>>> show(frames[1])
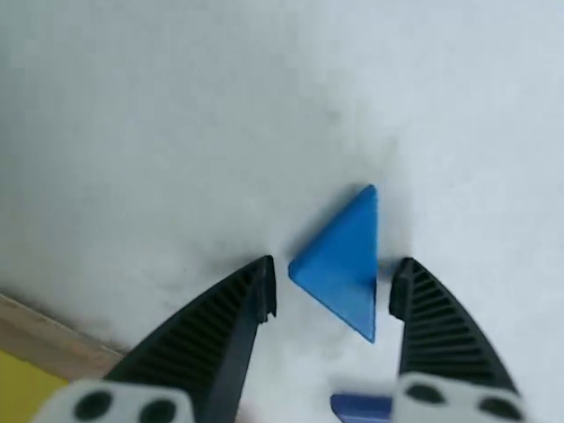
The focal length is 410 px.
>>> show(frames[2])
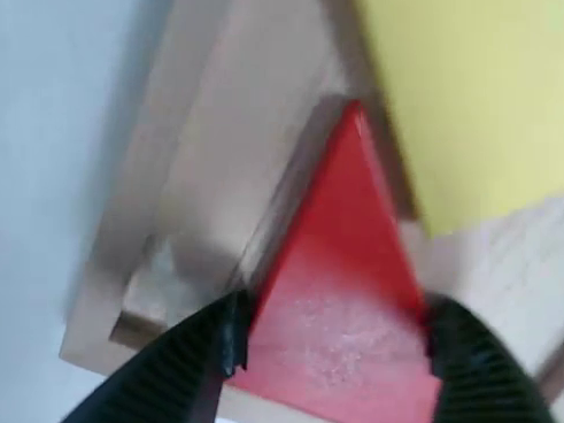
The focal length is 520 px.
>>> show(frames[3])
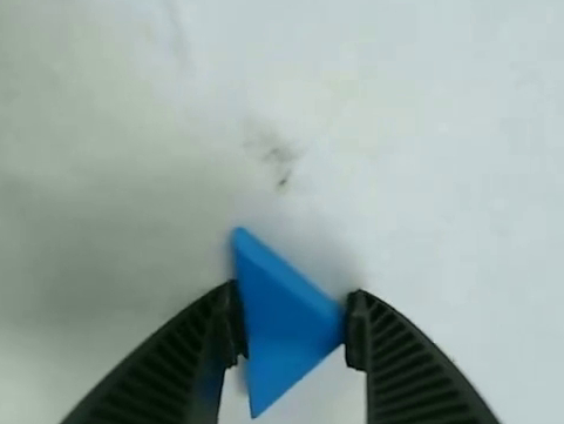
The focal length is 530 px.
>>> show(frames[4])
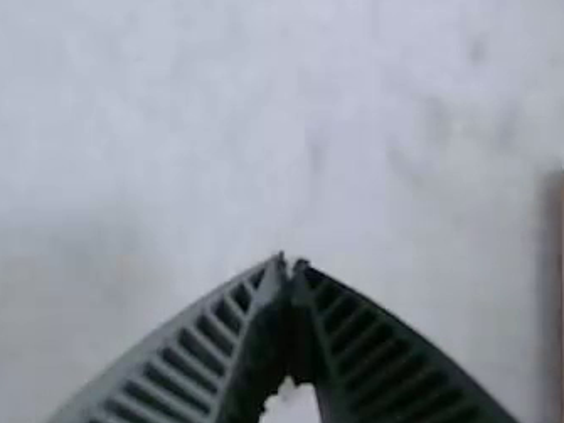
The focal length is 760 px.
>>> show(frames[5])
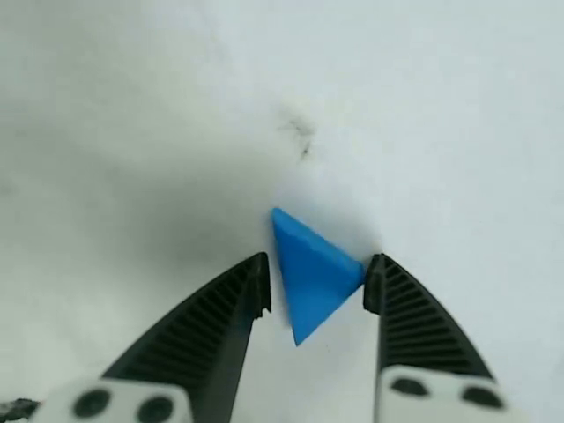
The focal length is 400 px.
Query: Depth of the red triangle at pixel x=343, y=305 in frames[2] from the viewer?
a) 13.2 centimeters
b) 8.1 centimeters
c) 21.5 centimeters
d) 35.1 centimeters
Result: a)
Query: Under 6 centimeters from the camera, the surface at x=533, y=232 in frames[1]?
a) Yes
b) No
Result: b)
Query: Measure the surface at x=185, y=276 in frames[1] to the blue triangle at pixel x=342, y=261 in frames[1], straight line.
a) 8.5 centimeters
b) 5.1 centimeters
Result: b)
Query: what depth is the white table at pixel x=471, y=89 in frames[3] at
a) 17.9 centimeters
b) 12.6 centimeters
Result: b)
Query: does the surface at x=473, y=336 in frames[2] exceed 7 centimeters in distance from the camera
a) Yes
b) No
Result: a)
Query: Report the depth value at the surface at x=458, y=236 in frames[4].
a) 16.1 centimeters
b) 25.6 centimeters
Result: a)
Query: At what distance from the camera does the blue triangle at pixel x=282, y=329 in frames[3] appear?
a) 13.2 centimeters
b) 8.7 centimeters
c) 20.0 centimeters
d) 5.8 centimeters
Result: a)
